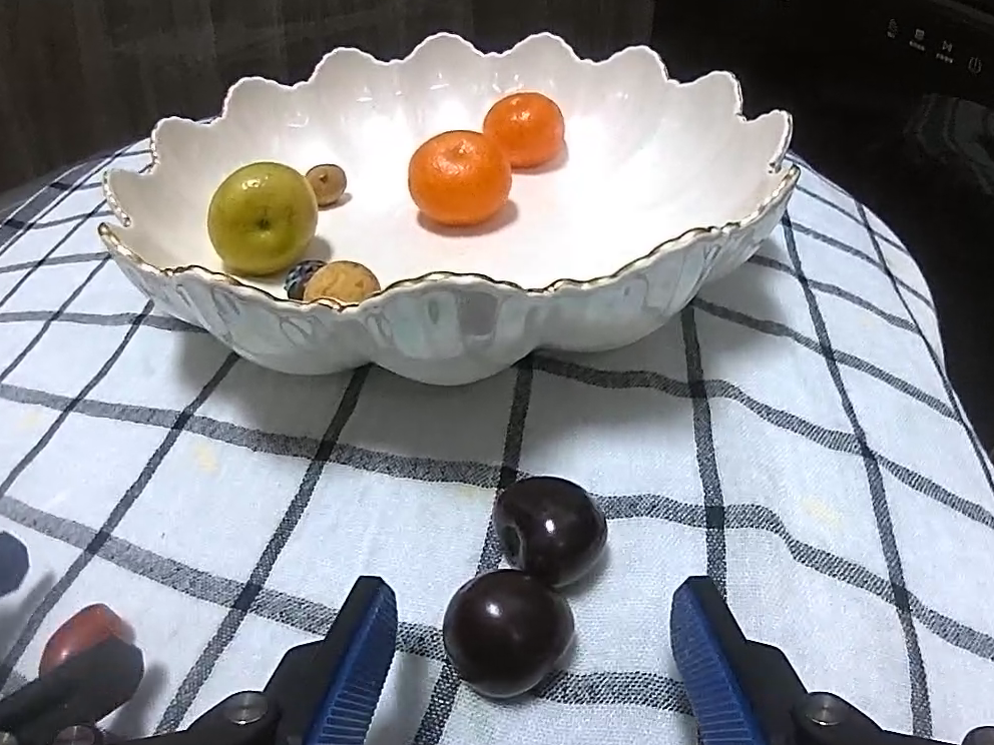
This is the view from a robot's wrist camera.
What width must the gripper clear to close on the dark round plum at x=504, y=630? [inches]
Approximately 1.0 in.
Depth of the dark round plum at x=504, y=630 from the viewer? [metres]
Approximately 0.123 m.
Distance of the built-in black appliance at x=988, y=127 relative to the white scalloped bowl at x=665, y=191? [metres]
Approximately 0.281 m.
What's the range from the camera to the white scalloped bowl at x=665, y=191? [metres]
Approximately 0.273 m.
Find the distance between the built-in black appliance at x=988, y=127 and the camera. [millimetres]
Approximately 311 mm.
